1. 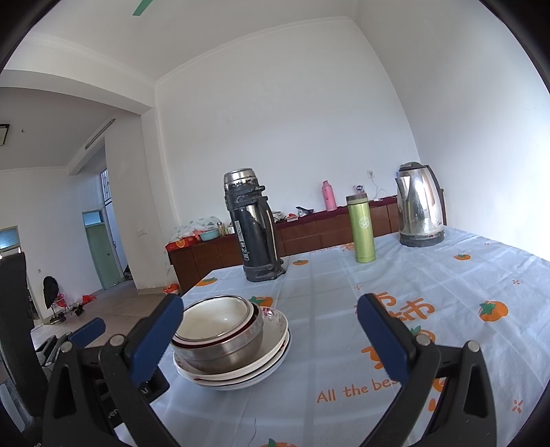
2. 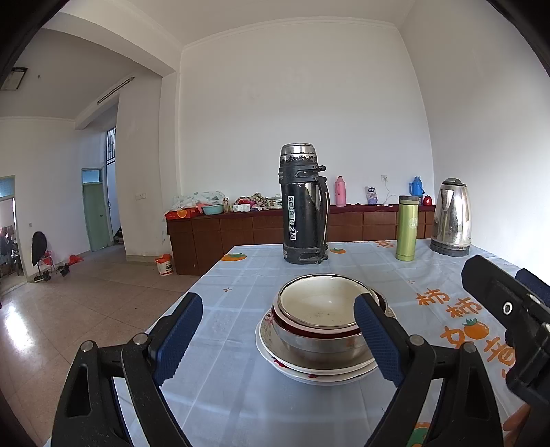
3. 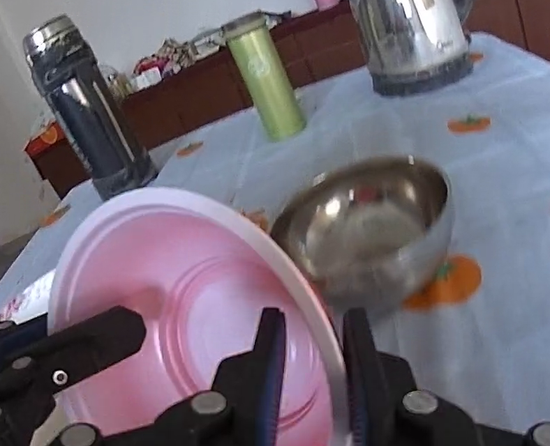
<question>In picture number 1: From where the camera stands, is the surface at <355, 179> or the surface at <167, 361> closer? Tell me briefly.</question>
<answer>It's the surface at <167, 361>.</answer>
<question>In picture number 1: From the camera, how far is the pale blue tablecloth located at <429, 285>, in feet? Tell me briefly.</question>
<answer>It's roughly 1.0 ft from the lens.</answer>
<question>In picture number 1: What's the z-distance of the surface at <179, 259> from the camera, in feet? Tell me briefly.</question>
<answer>Approximately 8.7 ft.</answer>
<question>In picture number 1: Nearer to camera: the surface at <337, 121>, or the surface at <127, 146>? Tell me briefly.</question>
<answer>The surface at <337, 121> is nearer.</answer>
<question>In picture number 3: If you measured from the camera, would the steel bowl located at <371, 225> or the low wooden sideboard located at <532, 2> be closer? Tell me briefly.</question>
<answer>Going with the steel bowl.</answer>
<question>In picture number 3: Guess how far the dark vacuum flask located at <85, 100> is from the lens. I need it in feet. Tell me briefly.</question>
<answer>The depth is 2.0 ft.</answer>
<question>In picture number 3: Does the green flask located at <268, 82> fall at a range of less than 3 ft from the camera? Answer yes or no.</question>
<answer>yes</answer>
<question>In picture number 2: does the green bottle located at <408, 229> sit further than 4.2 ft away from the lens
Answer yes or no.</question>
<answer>no</answer>
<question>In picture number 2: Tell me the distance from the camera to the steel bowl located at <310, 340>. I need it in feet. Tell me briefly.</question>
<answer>It's about 0.5 ft away.</answer>
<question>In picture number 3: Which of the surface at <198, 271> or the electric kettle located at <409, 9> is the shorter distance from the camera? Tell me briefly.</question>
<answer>The surface at <198, 271> is closer to the camera.</answer>
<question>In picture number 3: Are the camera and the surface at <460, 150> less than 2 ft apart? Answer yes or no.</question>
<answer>yes</answer>
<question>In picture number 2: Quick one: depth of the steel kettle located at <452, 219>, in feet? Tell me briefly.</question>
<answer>Around 1.7 ft.</answer>
